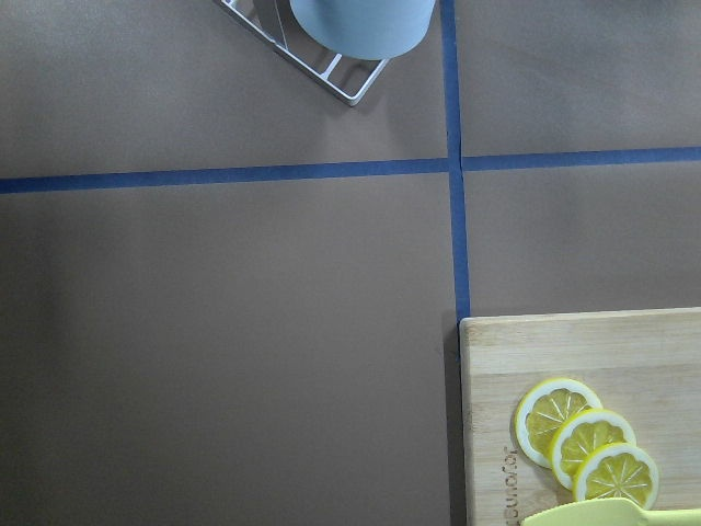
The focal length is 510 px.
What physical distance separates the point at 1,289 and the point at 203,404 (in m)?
0.157

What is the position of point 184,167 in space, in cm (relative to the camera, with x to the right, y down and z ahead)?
(-11.4, -6.7, 34.8)

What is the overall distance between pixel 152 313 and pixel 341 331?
0.128 m

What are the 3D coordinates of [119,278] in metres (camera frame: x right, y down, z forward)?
(-0.157, 0.009, 0.345)

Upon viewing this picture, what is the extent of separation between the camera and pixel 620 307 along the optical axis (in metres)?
0.353

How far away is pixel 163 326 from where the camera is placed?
345 mm

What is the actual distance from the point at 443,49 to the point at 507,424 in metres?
0.258

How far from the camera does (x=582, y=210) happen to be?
0.354m

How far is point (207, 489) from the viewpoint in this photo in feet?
1.128

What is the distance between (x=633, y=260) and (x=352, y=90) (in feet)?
0.748

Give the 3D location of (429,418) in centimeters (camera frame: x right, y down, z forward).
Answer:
(5.4, 10.4, 34.8)

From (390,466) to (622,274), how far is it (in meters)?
0.208

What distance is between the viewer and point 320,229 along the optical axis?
349mm

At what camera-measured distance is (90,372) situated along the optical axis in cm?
34.3

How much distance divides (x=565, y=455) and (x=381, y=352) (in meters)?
0.135

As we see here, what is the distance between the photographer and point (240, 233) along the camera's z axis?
348 mm

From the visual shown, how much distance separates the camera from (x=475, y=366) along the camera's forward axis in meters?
0.336

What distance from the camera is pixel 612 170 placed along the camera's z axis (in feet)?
1.166
